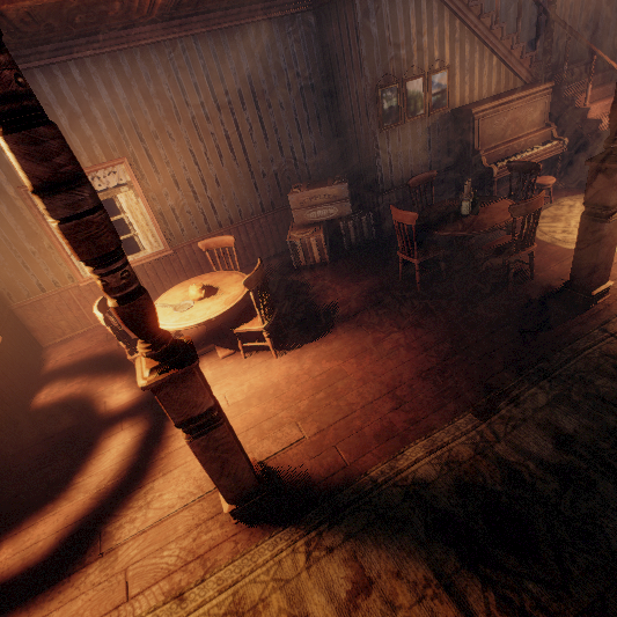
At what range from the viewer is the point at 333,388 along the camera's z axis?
13.7 ft

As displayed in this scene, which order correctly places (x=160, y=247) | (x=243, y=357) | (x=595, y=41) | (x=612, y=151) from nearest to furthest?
(x=612, y=151), (x=243, y=357), (x=160, y=247), (x=595, y=41)

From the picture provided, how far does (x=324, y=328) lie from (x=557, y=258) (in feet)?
11.6

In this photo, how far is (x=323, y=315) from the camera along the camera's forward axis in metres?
5.47

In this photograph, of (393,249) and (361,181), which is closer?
(393,249)

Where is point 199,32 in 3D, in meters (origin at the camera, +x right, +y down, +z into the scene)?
(-1.63, -4.15, 5.82)

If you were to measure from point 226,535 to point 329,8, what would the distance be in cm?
734

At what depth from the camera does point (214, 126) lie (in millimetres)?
6476

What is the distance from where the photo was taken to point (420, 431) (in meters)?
3.42

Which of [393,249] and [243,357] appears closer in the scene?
[243,357]

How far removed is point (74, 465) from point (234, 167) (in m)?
5.21

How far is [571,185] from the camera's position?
7232 mm

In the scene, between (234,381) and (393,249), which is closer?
(234,381)

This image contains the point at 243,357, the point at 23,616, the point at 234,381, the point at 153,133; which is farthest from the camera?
the point at 153,133

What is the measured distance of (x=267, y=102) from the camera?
6.66 meters

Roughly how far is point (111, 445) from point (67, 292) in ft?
11.3

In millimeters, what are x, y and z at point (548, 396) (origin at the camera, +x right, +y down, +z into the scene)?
(2263, 831, 3352)

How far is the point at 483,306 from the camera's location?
15.6 feet

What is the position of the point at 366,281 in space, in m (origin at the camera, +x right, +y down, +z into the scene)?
(0.95, -0.43, 5.99)

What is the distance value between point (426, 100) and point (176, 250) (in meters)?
5.17

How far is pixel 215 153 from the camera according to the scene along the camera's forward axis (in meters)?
6.65

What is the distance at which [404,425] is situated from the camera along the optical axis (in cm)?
352

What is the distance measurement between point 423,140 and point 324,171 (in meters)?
1.97
